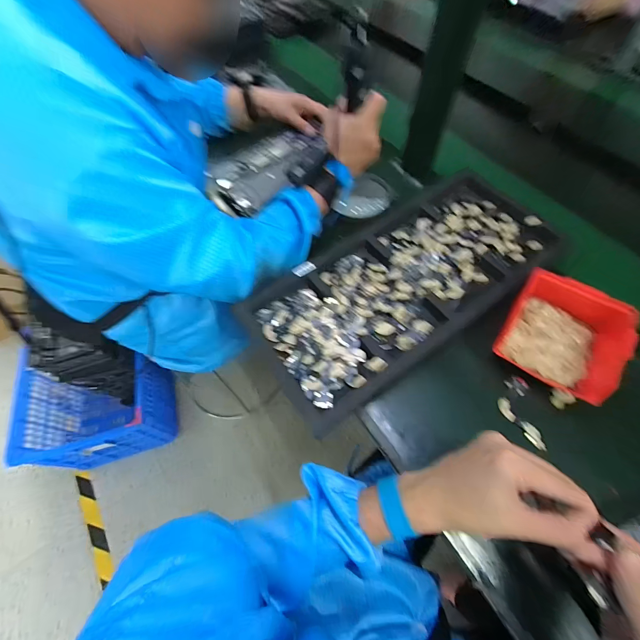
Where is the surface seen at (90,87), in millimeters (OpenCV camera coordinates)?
(-207, -211, 289)

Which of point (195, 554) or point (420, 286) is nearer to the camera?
point (195, 554)

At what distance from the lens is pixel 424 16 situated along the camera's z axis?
43.4cm

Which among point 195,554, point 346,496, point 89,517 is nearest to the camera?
point 195,554

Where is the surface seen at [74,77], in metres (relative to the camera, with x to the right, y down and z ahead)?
(-0.216, -0.213, 0.280)

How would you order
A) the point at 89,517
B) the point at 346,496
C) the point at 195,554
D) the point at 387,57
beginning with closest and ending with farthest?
the point at 195,554 → the point at 346,496 → the point at 387,57 → the point at 89,517

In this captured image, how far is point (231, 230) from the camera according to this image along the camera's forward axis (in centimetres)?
42.2

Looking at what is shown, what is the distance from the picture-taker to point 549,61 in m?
0.975

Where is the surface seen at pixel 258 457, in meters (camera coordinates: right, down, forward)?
(-0.205, 0.456, 1.057)

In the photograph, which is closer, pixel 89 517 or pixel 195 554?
pixel 195 554

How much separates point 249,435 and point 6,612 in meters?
0.749

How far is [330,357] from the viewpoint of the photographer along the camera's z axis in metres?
0.436

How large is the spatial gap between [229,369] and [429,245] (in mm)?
802

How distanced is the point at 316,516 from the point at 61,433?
1100 millimetres

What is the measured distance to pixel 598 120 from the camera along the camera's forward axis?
943 millimetres

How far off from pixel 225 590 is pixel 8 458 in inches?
37.17

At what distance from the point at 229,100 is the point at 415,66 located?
0.374 meters

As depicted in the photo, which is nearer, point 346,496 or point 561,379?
point 346,496

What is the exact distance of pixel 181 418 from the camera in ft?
3.662

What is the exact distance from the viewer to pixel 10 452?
84.0cm

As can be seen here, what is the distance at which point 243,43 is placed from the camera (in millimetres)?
878

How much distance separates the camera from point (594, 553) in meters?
0.248

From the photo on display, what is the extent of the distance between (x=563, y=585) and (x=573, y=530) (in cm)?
13.0
